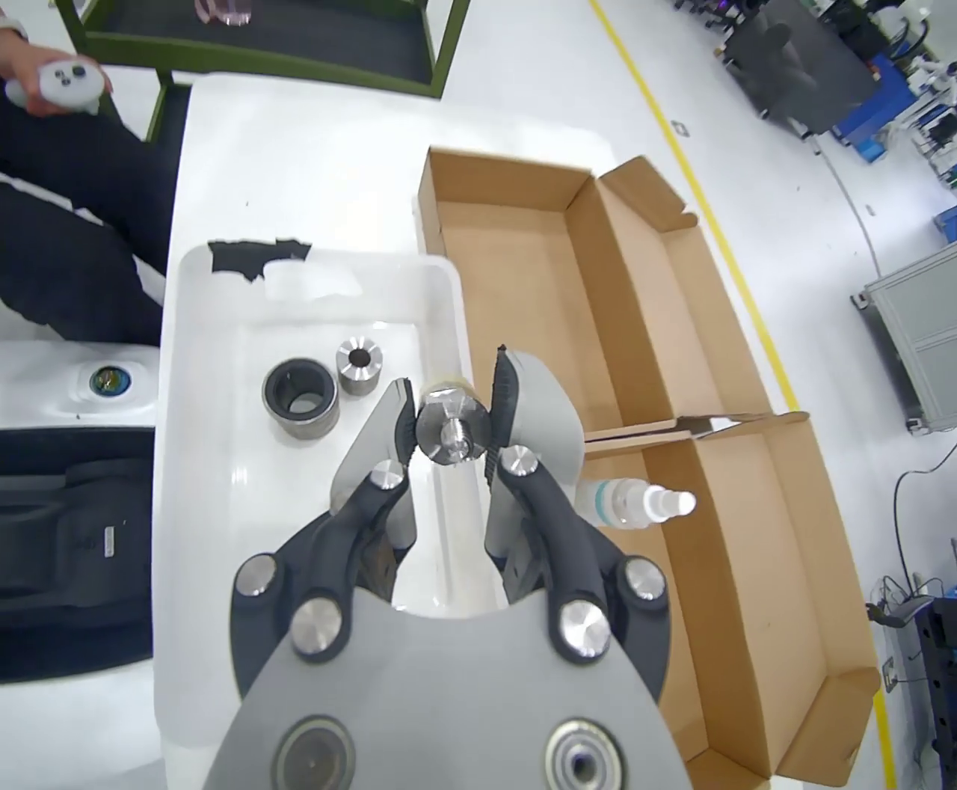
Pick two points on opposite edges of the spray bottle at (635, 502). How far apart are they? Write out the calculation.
True span ≈ 3.9 cm
Opposite edges: (635, 479), (635, 530)
Apparent span = 530 − 479 = 51 px
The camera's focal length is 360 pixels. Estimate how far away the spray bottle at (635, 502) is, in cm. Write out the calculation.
Depth = focal length × true span ÷ apparent span = 360 × 3.9 ÷ 51 = 27.5 cm
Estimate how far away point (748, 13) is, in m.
2.682
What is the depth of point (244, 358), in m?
0.318
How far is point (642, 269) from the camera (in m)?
0.427
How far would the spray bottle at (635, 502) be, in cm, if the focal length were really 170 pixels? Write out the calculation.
Depth = focal length × true span ÷ apparent span = 170 × 3.9 ÷ 51 = 13.0 cm
